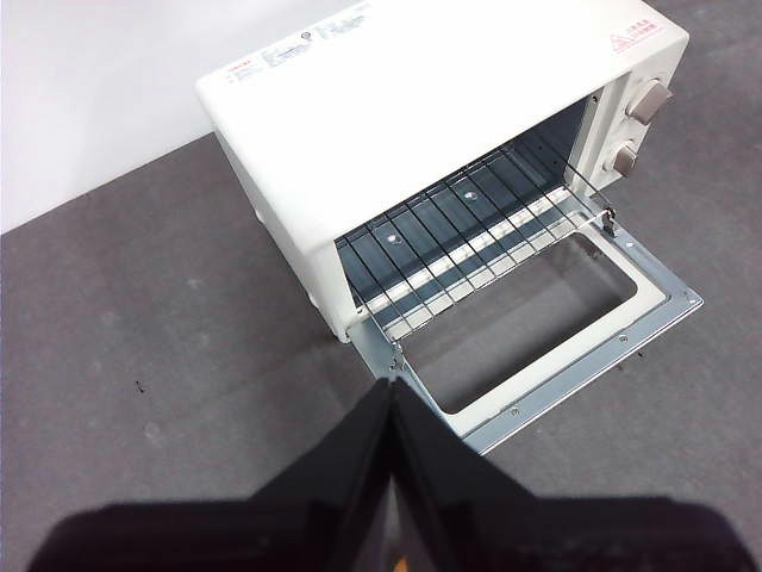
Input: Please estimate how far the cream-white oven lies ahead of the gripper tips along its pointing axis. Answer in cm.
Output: 31.3
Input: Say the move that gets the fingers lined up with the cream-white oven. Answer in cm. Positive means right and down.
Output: [2.5, -2.5]
